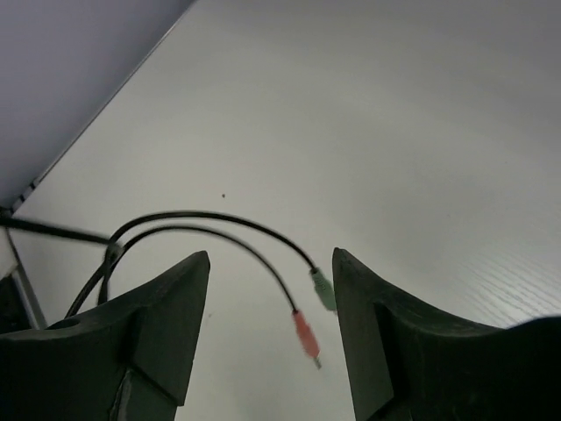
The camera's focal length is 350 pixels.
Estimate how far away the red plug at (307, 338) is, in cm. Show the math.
Real size ≈ 5.5 cm
Endpoints: (293, 311), (321, 366)
Size in the image = √((321 - 293)² + (366 - 311)²) = 62 px
Distance = focal length × real size / size in the image = 350 × 5.5 / 62 = 31.0 cm
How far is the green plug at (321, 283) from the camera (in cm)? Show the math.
Real size ≈ 4.5 cm
Endpoints: (314, 269), (335, 311)
Size in the image = √((335 - 314)² + (311 - 269)²) = 47 px
Distance = focal length × real size / size in the image = 350 × 4.5 / 47 = 33.5 cm
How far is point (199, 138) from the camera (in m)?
0.479
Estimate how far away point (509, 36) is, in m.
0.350
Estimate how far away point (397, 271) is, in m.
0.315
